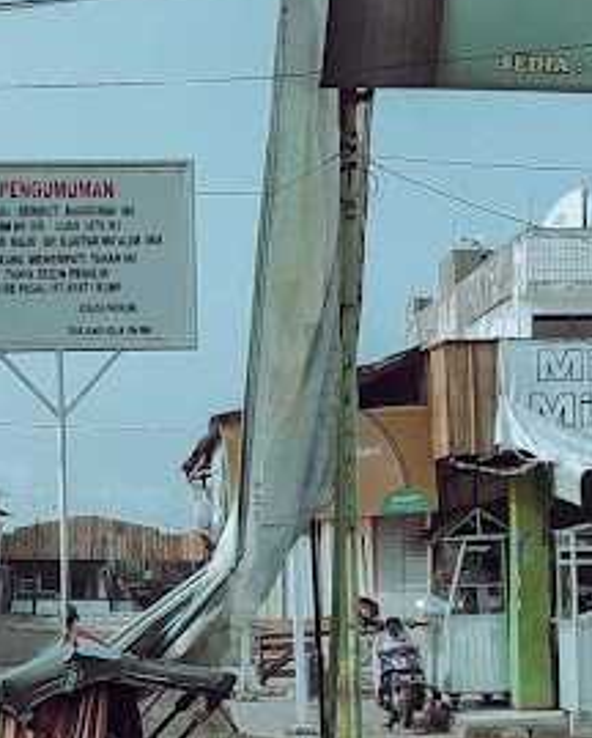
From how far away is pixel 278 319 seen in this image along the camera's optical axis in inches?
417

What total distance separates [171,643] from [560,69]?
4582 millimetres

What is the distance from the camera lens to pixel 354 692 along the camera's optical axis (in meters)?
10.3

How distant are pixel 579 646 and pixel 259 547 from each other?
807 cm

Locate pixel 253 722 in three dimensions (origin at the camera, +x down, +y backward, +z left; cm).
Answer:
(376, -1841, 45)

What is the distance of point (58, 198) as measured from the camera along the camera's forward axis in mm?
11469

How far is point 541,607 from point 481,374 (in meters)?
2.49

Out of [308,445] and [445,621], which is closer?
[308,445]

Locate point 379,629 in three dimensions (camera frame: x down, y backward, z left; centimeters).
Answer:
(302, -2021, -97)

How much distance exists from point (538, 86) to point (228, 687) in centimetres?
559

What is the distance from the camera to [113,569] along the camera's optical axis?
54885 mm

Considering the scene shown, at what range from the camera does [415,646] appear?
19234mm

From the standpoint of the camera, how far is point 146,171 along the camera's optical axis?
454 inches

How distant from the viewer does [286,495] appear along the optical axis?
10488 millimetres

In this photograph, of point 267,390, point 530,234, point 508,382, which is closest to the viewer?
point 267,390

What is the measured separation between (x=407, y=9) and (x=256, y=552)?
11.8ft

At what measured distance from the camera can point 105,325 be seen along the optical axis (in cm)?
1149

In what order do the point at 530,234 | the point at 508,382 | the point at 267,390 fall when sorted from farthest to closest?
the point at 530,234
the point at 508,382
the point at 267,390

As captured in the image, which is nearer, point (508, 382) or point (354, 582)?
point (354, 582)

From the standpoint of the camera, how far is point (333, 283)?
422 inches

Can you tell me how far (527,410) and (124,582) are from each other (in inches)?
1337

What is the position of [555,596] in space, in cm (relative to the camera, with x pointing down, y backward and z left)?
(234, -1809, -265)

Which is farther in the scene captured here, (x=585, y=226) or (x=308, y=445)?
(x=585, y=226)
